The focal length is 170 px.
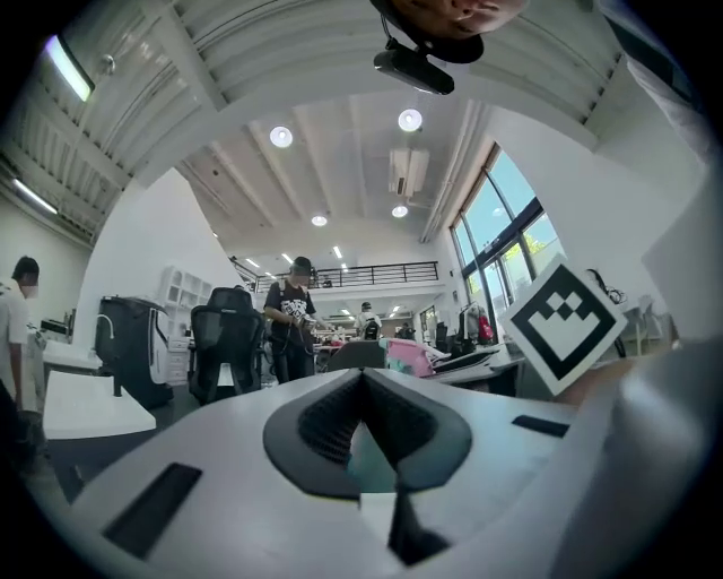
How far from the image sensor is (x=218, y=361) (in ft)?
2.91

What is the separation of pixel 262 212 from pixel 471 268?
7.99 metres

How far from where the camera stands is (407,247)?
261.61 inches

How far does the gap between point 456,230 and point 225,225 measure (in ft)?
31.47

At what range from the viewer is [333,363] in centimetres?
108.6

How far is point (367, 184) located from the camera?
18.107 feet

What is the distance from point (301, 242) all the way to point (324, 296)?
2.60 meters

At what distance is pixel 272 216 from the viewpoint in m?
6.83

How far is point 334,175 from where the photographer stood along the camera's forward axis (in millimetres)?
5279

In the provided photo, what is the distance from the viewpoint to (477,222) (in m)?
4.08

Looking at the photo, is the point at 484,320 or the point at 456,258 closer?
the point at 484,320

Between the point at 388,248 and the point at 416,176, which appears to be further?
the point at 388,248

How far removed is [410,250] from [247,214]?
23.308ft

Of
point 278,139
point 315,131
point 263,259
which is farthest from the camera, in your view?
point 263,259

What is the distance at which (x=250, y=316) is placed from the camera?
1.08m

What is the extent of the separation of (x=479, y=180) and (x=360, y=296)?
5.23 meters

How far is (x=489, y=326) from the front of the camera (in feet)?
11.71

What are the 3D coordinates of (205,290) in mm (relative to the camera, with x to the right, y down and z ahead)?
(-3211, 66, 2789)

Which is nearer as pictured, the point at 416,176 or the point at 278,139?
the point at 278,139

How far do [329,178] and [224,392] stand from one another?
641.8 cm

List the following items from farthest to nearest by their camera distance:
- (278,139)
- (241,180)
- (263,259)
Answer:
(263,259), (241,180), (278,139)

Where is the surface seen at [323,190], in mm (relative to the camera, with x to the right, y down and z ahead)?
(-1347, -3533, 5666)

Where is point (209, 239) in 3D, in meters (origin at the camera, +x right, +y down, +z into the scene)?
(-3.421, -1.083, 3.030)
